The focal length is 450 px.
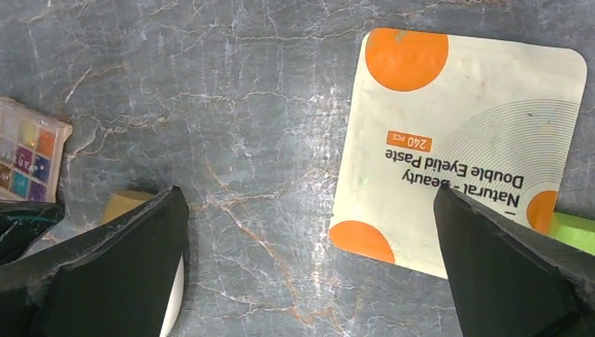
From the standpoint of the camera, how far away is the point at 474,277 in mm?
113

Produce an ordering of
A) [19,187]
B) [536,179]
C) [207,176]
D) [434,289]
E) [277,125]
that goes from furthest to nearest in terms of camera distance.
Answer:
[19,187] > [207,176] > [277,125] > [434,289] > [536,179]

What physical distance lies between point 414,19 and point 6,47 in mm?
288

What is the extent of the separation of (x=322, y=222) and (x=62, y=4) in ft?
0.736

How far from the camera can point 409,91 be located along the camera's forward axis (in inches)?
8.21

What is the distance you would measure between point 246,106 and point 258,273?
95 mm

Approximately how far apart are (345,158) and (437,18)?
0.080 m

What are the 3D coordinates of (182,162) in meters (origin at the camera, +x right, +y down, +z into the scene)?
(-0.069, -0.004, 0.270)

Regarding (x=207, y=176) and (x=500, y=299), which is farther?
(x=207, y=176)

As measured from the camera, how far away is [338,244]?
235 mm

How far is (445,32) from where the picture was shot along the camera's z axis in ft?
0.656

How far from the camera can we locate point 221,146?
0.258m

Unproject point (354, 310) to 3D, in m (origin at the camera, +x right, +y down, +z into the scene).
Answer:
(0.030, 0.075, 0.237)

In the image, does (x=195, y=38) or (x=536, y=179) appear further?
(x=195, y=38)

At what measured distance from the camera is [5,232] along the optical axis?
10.68 inches

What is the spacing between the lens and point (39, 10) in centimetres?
30.3

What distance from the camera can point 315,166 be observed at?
0.235 m

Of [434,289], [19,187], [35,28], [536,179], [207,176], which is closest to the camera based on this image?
[536,179]

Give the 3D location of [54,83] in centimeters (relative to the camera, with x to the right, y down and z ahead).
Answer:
(-16.6, -5.8, 30.6)

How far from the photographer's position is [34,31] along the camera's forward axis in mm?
308

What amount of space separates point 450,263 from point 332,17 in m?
0.139

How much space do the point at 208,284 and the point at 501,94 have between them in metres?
0.195

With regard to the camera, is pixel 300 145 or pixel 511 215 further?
pixel 300 145
